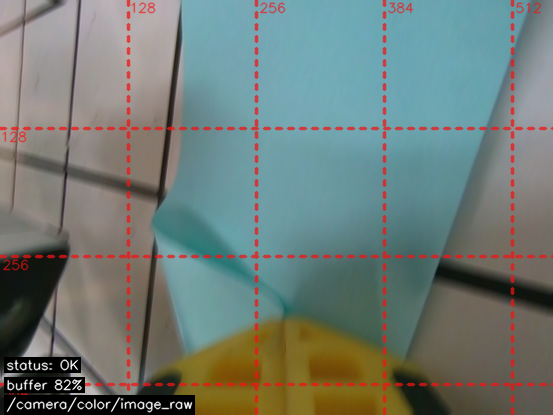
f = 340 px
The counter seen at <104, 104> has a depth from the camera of 17 cm.
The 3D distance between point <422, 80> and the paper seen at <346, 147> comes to 2 cm.
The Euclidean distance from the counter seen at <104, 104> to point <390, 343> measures 17 cm.
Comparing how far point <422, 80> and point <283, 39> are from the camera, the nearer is point <422, 80>.
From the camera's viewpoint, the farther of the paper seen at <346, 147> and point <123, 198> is point <123, 198>.
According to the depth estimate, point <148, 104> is 14 cm from the camera.
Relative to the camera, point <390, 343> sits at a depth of 8 cm.
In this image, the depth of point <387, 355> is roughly 7 cm.
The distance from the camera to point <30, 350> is 23 cm.
